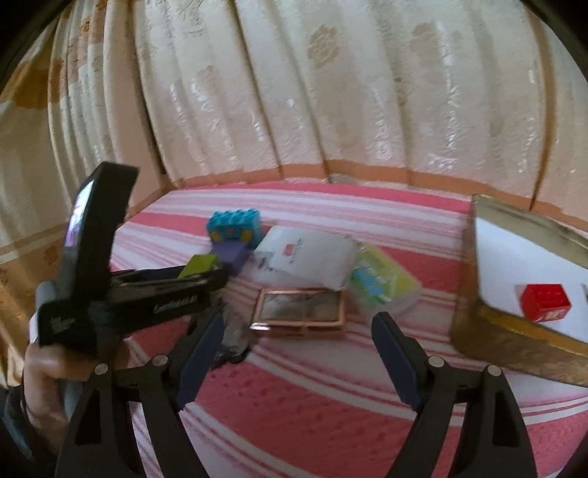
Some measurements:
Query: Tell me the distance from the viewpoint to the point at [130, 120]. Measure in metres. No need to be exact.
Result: I'd estimate 0.41m.
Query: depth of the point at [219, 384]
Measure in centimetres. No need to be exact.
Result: It's about 14cm away.
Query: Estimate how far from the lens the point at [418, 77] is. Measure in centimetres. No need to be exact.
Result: Its depth is about 23cm.
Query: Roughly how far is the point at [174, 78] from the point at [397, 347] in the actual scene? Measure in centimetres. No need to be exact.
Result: I get 61cm.
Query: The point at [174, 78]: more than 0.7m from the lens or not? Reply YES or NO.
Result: NO.
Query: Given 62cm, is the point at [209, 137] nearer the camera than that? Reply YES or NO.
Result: YES.
